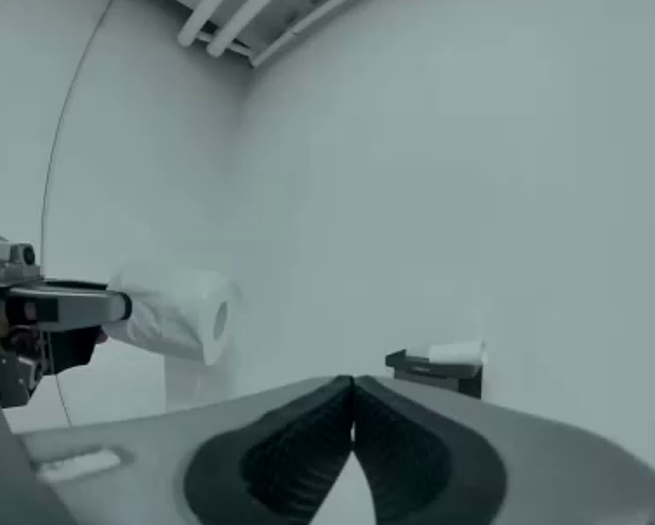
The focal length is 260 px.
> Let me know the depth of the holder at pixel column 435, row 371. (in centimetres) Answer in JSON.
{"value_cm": 45.7}
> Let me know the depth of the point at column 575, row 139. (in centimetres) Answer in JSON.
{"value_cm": 37.2}
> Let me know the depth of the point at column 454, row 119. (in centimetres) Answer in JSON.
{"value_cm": 55.4}
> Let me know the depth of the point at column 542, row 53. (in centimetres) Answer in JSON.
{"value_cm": 40.5}
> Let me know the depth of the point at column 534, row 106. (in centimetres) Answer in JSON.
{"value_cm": 42.8}
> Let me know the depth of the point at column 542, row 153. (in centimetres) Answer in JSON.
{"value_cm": 41.9}
